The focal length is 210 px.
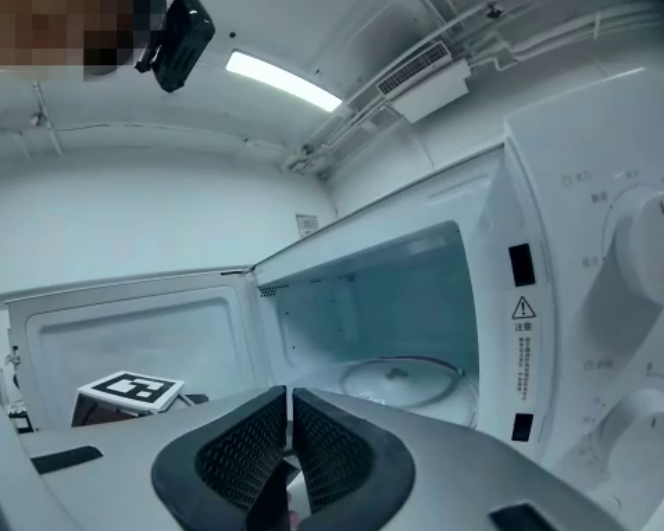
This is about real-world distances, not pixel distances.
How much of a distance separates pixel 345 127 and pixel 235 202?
5.909 ft

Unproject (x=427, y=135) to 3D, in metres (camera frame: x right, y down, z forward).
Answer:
(1.290, -1.696, 2.537)

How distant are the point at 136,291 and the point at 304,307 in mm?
284

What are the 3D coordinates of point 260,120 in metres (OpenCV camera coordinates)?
(-0.831, -1.880, 2.324)

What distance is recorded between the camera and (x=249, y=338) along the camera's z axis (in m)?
0.292

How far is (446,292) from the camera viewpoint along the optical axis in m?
0.375

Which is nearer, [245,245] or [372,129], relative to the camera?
[245,245]

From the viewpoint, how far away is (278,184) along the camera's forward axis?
9.798 ft

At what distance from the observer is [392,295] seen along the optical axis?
0.449 metres

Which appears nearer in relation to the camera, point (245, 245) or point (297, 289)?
point (297, 289)

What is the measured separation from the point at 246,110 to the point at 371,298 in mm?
2751

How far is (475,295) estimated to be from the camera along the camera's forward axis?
11.9 centimetres

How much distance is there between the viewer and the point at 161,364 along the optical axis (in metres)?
0.200

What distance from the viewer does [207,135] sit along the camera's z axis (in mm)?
2024

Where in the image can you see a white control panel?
(641, 328)

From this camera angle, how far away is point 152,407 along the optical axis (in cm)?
7.8

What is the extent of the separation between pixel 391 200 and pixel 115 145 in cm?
303.8

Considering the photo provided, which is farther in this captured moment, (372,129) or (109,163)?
(372,129)

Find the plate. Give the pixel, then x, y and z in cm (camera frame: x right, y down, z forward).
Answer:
(399,380), at (10.3, 16.3, 28.1)
